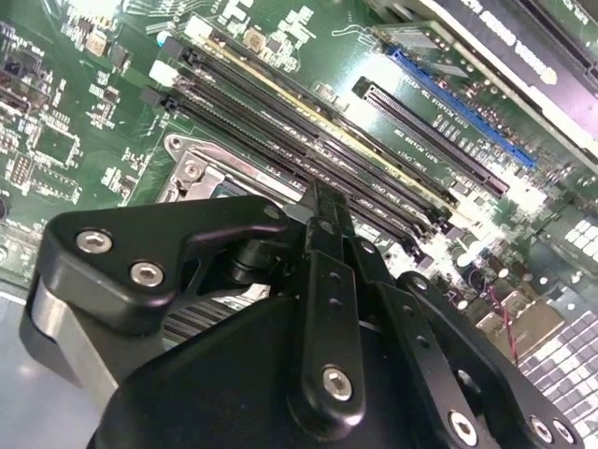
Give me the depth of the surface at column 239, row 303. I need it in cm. 21.7 cm
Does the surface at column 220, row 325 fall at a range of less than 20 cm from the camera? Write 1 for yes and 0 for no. 1
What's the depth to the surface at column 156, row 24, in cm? 14.9 cm
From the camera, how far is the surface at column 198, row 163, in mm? 172 mm
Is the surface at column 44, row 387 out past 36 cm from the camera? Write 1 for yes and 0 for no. 0
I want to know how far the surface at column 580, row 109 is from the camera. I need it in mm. 103 mm
